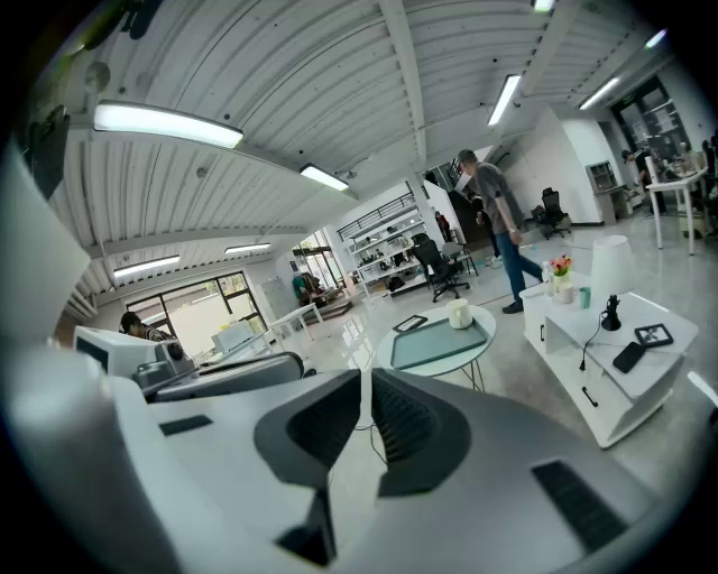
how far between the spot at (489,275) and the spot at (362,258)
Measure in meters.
Roughly 2.89 meters
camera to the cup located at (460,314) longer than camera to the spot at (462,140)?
No
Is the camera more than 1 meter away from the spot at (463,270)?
Yes
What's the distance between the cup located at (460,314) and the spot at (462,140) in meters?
Roughly 4.59 meters
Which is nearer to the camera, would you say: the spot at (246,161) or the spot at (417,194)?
The spot at (246,161)
